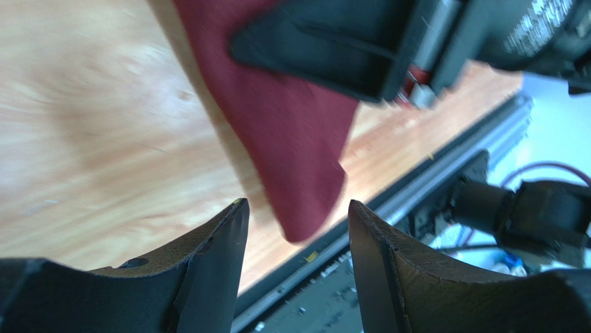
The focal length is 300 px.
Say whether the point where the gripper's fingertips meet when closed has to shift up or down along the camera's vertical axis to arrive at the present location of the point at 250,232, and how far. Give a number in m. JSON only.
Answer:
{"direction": "down", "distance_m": 0.026}

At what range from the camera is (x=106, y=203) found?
153 mm

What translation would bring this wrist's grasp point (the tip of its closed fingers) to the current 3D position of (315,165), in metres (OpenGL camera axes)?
(0.011, 0.022, -0.048)

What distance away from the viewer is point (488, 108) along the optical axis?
438 mm

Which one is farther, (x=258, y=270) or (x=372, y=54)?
(x=258, y=270)

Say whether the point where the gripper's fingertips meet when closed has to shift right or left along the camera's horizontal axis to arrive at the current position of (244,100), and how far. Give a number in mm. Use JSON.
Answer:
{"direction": "left", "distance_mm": 29}

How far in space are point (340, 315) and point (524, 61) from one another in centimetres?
26.9

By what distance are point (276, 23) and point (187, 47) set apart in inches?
2.13

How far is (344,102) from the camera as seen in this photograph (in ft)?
0.69

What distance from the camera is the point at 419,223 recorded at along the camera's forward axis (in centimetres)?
36.1

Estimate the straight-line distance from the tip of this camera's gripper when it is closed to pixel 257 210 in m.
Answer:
0.07

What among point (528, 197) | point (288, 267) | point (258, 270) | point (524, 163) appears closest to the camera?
point (258, 270)

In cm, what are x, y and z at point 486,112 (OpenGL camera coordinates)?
(27.4, 8.3, -43.6)

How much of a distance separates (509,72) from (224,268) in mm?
159

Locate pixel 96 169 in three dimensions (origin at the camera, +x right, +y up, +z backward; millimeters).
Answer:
(-100, 0, -146)

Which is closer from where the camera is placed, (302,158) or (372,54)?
(372,54)

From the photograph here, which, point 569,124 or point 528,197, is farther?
point 569,124

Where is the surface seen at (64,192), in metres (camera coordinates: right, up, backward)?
(-0.111, -0.011, -0.140)

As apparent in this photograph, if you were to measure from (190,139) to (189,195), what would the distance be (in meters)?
0.03

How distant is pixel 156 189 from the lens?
16.7 centimetres

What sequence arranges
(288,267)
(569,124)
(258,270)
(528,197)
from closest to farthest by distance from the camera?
(258,270), (288,267), (528,197), (569,124)

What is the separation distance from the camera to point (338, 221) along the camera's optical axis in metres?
0.28

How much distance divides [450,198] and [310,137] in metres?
0.28

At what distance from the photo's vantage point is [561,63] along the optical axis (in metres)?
0.13

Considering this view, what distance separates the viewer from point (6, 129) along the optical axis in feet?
0.40

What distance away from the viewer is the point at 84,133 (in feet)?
0.46

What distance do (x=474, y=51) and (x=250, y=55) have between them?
9.9 centimetres
